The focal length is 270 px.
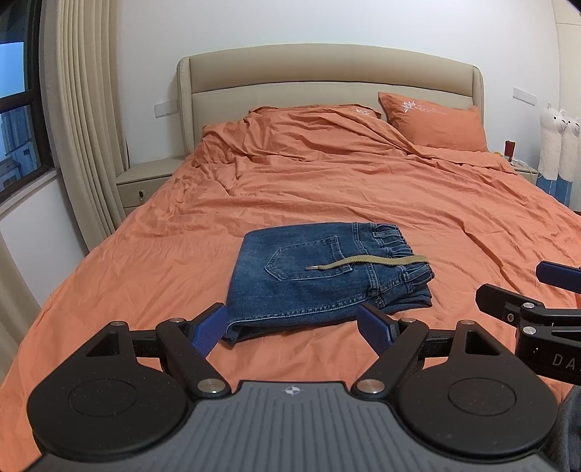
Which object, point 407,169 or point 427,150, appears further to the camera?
point 427,150

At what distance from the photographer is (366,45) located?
119.8cm

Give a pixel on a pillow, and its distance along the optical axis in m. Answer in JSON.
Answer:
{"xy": [436, 120], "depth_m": 1.181}

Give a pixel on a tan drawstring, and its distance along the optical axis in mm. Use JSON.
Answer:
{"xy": [375, 260], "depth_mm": 425}

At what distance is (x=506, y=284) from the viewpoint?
40.2cm

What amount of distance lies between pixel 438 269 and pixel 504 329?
189mm

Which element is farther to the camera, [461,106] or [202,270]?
[461,106]

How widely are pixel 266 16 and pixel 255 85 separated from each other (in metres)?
0.48

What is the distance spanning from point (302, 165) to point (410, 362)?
3.111 ft

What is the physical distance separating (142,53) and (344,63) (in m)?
1.29

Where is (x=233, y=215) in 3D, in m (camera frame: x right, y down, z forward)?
(-0.139, -0.066, 0.650)

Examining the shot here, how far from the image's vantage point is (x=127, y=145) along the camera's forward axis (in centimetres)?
155.3

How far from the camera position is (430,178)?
0.87 meters

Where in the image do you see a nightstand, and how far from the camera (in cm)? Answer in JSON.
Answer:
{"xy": [145, 182], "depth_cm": 132.8}

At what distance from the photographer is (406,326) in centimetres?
9.5

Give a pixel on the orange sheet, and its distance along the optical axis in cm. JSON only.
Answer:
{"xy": [363, 189], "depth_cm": 78.2}

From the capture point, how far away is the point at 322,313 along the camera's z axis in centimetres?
36.8

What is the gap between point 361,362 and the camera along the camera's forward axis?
1.011 feet

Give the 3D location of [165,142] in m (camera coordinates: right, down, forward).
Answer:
(-0.828, -0.663, 1.565)

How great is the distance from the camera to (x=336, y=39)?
4.062 feet
